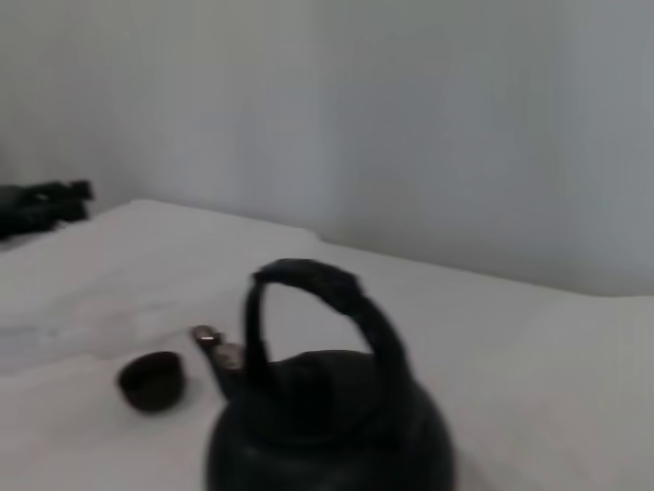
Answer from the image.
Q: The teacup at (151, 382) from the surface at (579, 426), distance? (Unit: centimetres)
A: It comes to 31.4 cm.
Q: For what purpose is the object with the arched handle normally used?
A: Heating and pouring water or tea
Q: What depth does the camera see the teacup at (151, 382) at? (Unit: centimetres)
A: 48.8 cm, roughly.
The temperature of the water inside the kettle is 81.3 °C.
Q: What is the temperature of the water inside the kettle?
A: The temperature of the water inside the kettle is 81.3 °C.
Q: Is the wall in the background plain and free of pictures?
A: Yes, the wall in the background is plain.
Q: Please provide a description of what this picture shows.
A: The picture shows a slightly blurred view of a black kettle with an arched handle, a small dark cup beside it on a white surface, a dark object at the left edge, and a plain pale wall behind.
